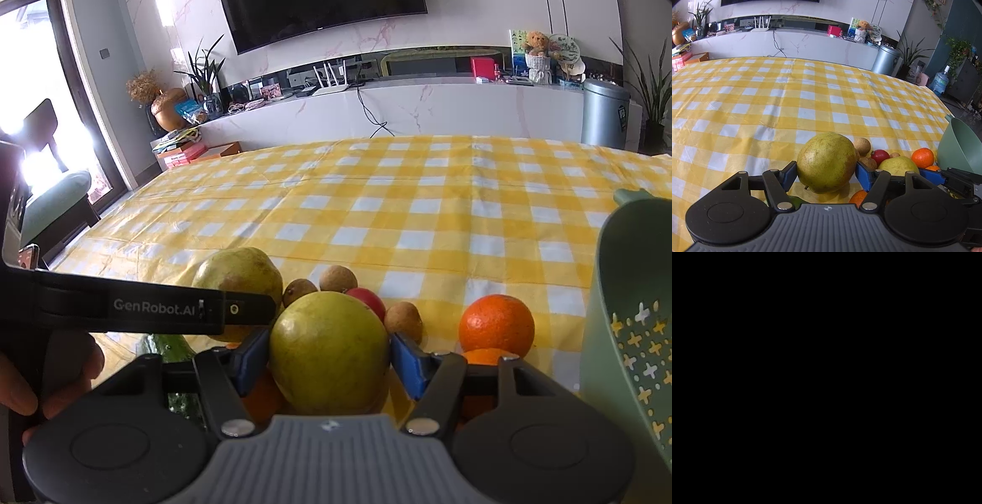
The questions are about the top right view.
What is the depth value of the metal bin seen at [885, 58]? In millimeters, please. 1346 millimeters
What is the depth value of the yellow-and-white checked tablecloth seen at [788, 101]? In millimeters, please. 267 millimeters
What is the depth value of the red fruit seen at [881, 156]? In millimeters, please. 192 millimeters
What is the depth value of the large yellow-green pear seen at [826, 162]? In millimeters, please. 124 millimeters
What is the depth value of pixel [851, 190]? In millimeters, please. 171 millimeters
What is the depth value of pixel [749, 129]? In millimeters, please. 201 millimeters
